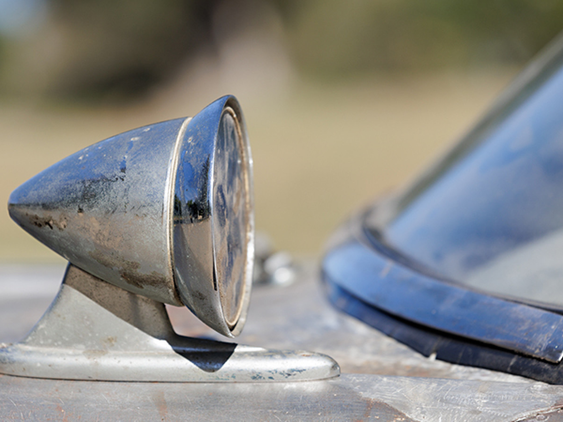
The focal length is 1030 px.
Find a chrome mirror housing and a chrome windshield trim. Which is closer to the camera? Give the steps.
Chrome mirror housing: at (149, 258), depth ≈ 40.7 cm
Chrome windshield trim: at (448, 305), depth ≈ 46.8 cm
Comparison: 40.7 < 46.8
Answer: chrome mirror housing
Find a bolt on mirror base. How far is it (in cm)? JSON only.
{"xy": [136, 345], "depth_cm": 43.9}
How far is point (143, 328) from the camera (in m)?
0.440
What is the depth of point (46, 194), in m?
0.424
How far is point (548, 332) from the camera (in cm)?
42.6
